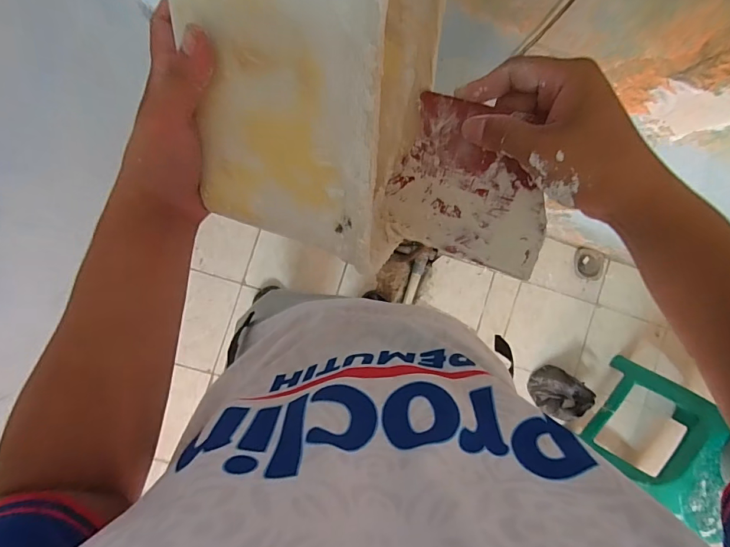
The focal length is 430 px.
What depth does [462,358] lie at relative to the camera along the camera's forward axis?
1.065 ft

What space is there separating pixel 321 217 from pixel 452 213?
97mm

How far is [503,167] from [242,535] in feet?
0.84

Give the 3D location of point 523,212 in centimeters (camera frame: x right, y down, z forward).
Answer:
(11.0, -4.2, 28.6)

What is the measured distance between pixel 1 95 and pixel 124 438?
1.676ft

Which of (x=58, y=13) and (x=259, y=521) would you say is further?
(x=58, y=13)

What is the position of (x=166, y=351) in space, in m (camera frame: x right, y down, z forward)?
(-0.150, 0.059, 0.347)

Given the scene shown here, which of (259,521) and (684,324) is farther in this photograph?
(684,324)

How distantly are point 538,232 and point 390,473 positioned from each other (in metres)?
0.18

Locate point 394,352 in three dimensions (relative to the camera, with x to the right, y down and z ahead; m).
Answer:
(0.024, 0.061, 0.332)

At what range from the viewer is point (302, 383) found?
1.073ft

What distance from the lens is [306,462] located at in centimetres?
23.8

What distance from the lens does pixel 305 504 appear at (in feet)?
0.67

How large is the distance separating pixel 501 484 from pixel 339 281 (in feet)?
3.96

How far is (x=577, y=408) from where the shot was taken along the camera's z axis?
1.38 metres

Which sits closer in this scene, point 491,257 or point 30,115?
point 491,257

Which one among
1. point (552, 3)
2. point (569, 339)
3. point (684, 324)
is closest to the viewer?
point (684, 324)

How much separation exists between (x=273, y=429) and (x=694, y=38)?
0.57 meters

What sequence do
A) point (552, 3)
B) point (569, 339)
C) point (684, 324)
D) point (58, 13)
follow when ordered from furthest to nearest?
point (569, 339)
point (58, 13)
point (552, 3)
point (684, 324)

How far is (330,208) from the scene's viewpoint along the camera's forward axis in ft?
0.91

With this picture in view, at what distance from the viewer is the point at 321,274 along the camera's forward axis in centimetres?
140.4

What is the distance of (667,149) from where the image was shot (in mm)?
658

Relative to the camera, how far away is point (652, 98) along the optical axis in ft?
1.83
